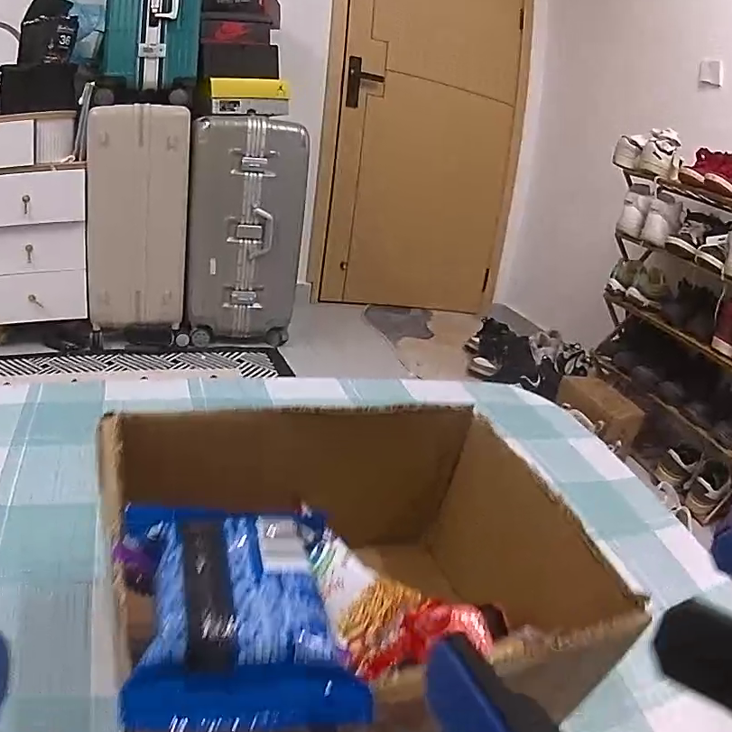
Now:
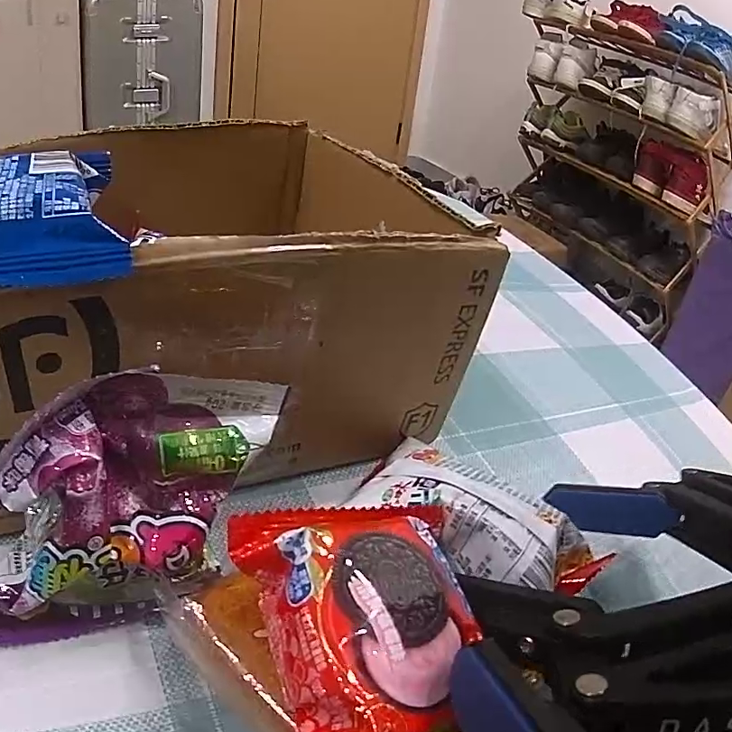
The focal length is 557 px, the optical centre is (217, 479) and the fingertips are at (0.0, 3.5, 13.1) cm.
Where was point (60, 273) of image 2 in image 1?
[302, 714]
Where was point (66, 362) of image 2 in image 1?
out of view
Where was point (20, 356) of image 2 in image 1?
out of view
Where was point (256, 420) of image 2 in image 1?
out of view
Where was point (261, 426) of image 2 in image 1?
out of view
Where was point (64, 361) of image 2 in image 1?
out of view
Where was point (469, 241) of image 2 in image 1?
[623, 618]
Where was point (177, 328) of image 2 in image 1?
[385, 731]
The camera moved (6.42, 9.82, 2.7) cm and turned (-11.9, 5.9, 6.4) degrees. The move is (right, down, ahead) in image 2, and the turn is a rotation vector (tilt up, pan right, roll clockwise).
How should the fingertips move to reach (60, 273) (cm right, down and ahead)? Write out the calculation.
Same point in image 1: (302, 714)
Lens distortion: too large to triangulate
Depth by eye ≈ 15.0 cm
Right of the camera ≈ -4.6 cm
Down from the camera ≈ -6.0 cm
Offset = (right, down, depth) - fingertips = (-4.6, -6.0, 15.0) - (0.0, 3.5, 13.1) = (-4.6, -9.5, 1.9) cm
If I closed now, would that point be between the fingertips? no
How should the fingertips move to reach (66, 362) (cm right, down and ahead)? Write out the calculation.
Same point in image 1: out of view, so can't triangulate
Depth by eye ≈ 17.8 cm
Right of the camera ≈ -5.0 cm
Down from the camera ≈ -3.9 cm
Offset = (right, down, depth) - fingertips = (-5.0, -3.9, 17.8) - (0.0, 3.5, 13.1) = (-5.0, -7.4, 4.7) cm
If I closed now, would that point be between the fingertips? no
